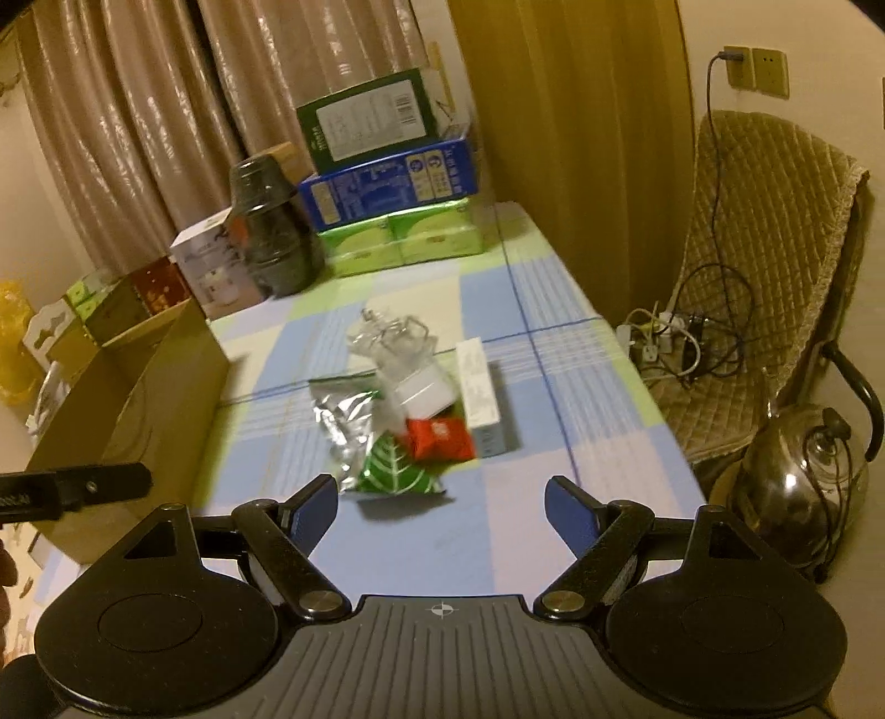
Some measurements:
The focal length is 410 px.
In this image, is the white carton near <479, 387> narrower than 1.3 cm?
no
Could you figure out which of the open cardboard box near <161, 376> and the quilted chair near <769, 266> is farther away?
the quilted chair
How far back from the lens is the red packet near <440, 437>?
35.3 cm
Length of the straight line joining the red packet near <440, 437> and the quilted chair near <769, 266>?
65.4 cm
